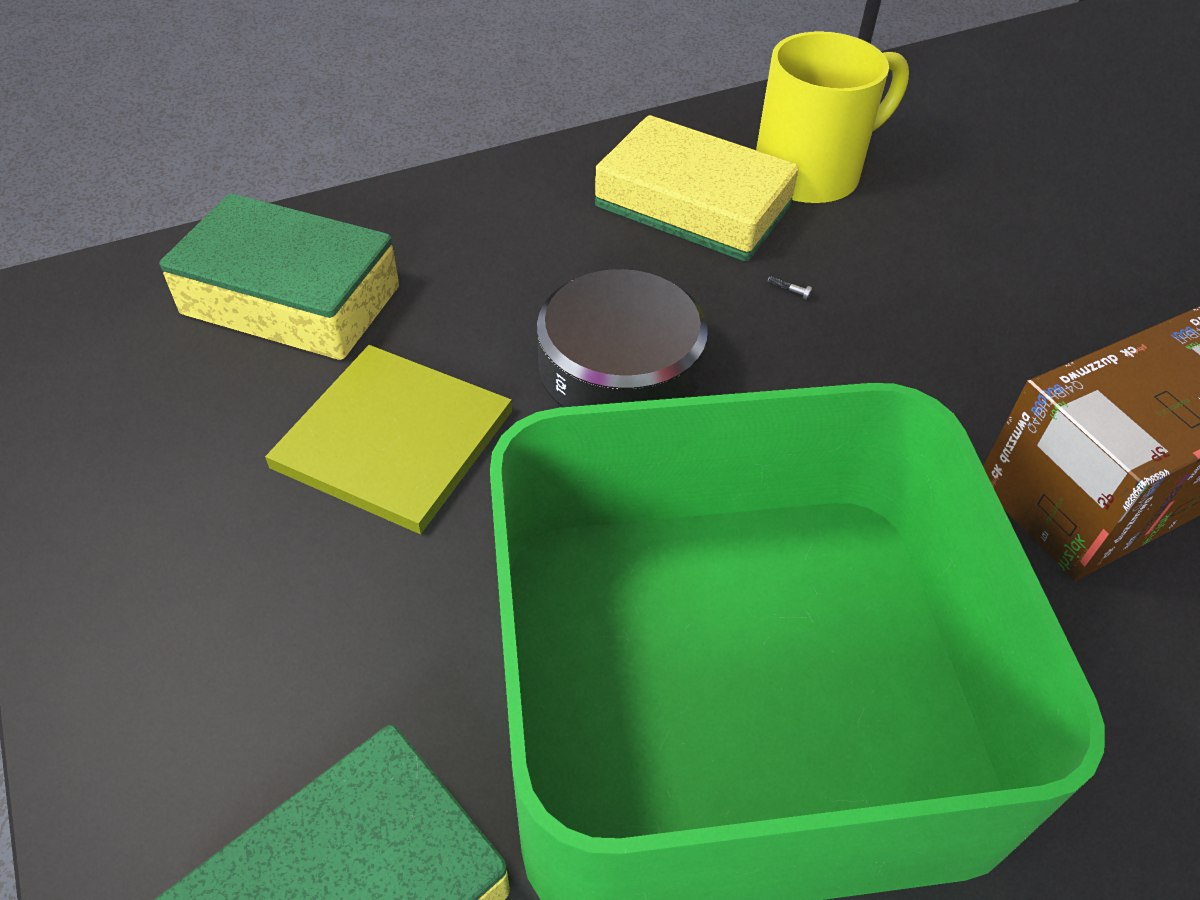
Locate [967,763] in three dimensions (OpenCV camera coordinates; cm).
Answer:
(14.1, 12.0, 37.7)

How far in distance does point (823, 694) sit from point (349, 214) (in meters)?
0.392

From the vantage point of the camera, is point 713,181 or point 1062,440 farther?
point 713,181

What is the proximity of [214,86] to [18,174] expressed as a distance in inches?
15.76

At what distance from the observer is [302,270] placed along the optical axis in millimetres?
502

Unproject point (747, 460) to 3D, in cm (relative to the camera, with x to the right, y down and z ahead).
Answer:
(6.3, 0.5, 42.2)

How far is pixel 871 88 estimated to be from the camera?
1.829 feet

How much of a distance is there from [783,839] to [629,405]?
17.1cm

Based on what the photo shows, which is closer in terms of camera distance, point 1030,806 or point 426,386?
point 1030,806

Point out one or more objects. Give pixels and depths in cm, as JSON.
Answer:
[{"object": "bolt", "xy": [792, 287], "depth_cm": 55.0}, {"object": "can", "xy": [620, 340], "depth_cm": 47.6}]

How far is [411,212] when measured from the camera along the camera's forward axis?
0.593 metres

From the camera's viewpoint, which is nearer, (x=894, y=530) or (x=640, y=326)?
(x=894, y=530)

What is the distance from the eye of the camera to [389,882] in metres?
0.319

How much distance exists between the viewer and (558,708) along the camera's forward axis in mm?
387

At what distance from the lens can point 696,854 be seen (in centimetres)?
28.8

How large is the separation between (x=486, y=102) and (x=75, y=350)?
1518 millimetres

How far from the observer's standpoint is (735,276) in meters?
0.563

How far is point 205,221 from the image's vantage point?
1.723 ft
